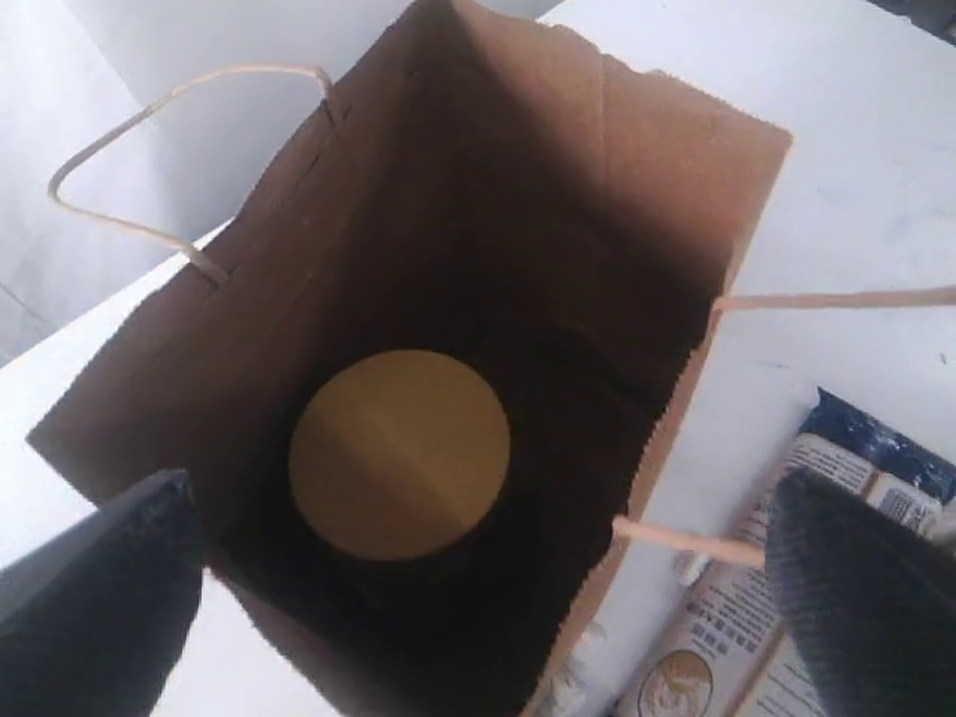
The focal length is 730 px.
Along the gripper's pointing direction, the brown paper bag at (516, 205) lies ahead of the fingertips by 242mm.
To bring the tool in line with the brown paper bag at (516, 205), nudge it right.
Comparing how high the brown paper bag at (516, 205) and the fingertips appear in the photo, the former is higher.
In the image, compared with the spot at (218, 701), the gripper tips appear higher.
